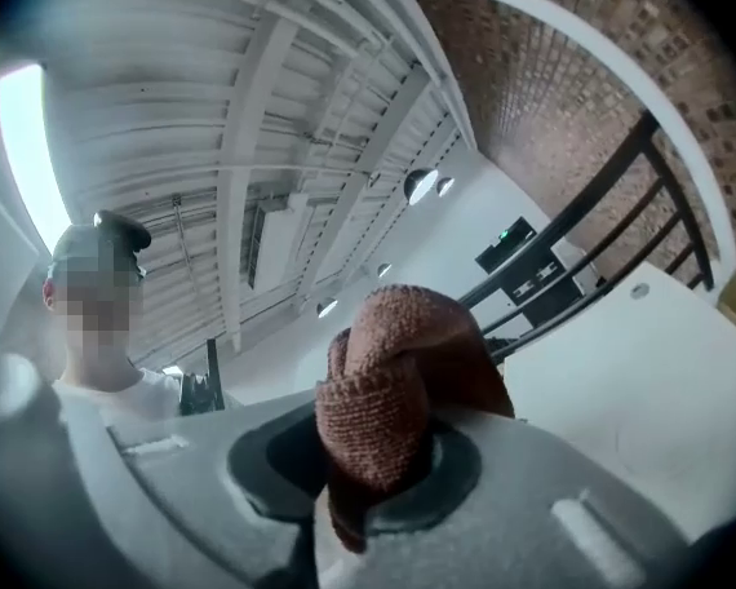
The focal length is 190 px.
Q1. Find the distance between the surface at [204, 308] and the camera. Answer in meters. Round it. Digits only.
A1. 2.36

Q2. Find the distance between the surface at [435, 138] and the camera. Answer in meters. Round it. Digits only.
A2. 3.25

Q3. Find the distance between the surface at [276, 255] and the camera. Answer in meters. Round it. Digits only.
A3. 2.34

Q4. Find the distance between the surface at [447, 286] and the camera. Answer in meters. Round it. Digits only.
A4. 5.95

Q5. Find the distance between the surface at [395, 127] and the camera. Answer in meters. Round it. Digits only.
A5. 2.00

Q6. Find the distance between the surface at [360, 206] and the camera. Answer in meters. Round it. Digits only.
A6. 3.65

